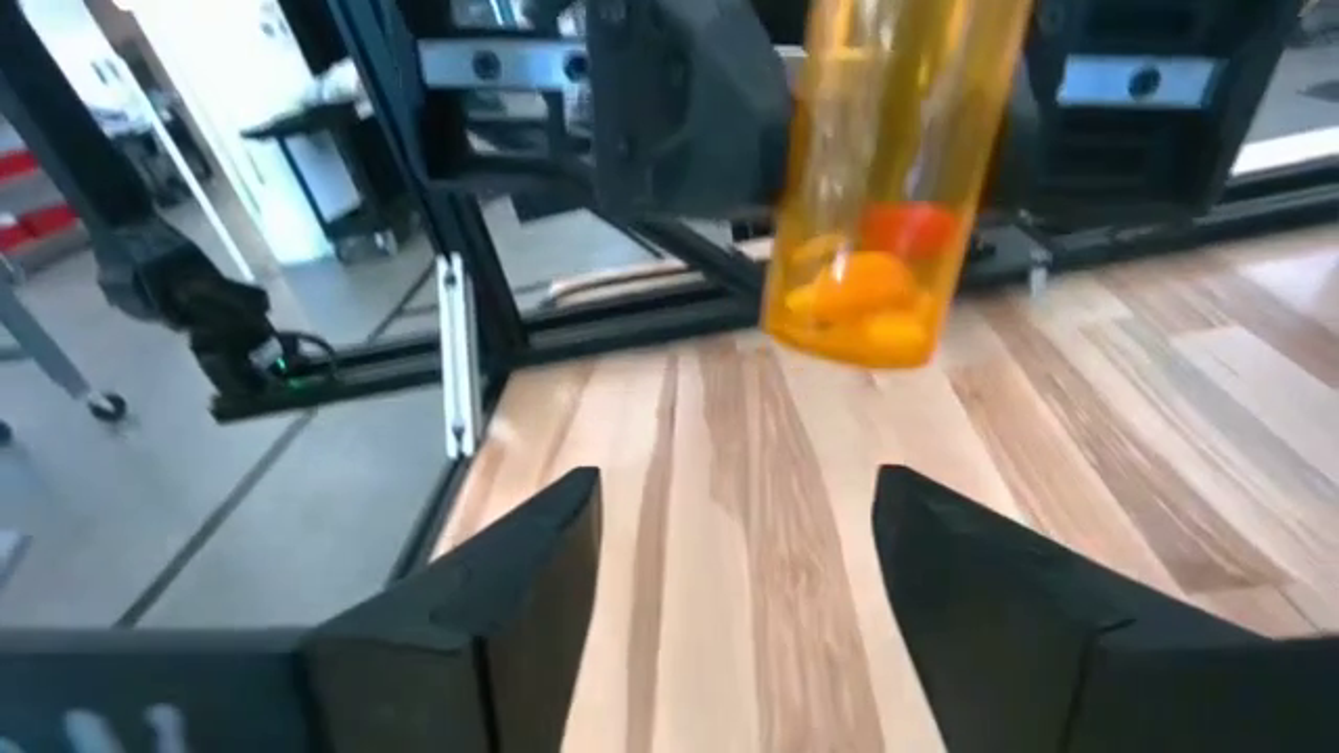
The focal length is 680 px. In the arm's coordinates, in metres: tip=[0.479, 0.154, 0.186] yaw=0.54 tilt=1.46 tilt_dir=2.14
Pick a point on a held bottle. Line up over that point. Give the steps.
Held bottle: pixel (890, 189)
Spot straight below the gripper: below the picture
Error right in the picture: about 0.025 m
Error up in the picture: about -0.015 m (measured in the arm's xy plane; from this camera angle, the point appears above the landing spot)
Picture right, in the arm's axes = (cos(yaw), sin(yaw)) = (cos(0.54), sin(0.54)) = (0.858, 0.514)
Picture up, in the arm's axes = (-sin(yaw), cos(yaw)) = (-0.514, 0.858)
Move = error right * picture right + error up * picture up = 0.025 * (0.858, 0.514) + (-0.015) * (-0.514, 0.858) = (0.029, 0.000) m
Target = tip + move = (0.479, 0.154) + (0.029, 0.000) = (0.508, 0.154) m
Distance to move = sqrt(0.029^2 + 0.000^2) = 0.029 m
Already lined up (within 0.02 m)? 0.029 >= 0.02, so no
